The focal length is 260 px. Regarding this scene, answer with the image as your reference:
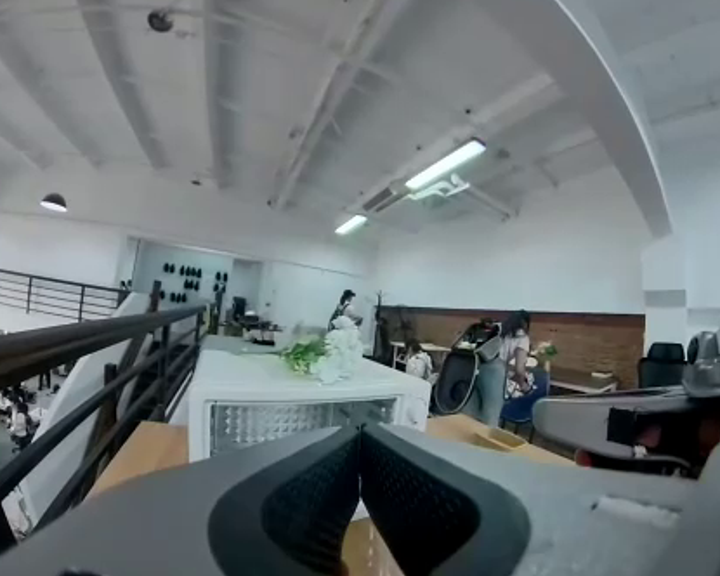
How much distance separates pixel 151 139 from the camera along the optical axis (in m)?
3.659

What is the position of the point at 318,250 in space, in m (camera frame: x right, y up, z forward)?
(-0.969, 0.870, 6.008)

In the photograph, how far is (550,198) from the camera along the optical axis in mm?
2897

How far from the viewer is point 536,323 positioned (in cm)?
288.8

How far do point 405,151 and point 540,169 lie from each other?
179.6 cm

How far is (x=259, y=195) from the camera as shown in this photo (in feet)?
18.157

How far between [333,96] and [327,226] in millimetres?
3704

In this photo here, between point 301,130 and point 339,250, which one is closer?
point 301,130

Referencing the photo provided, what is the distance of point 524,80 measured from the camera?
184.7cm

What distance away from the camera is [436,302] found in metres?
4.527

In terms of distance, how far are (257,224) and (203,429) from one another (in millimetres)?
5876

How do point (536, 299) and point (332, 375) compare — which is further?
point (536, 299)

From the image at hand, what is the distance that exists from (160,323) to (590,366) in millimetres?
3730

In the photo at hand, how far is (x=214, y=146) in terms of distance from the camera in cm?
369.1

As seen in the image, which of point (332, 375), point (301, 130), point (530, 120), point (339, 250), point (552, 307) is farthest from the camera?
point (339, 250)

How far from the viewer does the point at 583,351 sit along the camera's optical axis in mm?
2306

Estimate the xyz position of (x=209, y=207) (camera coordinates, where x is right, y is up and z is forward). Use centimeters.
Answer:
(-327.2, 175.9, 510.7)
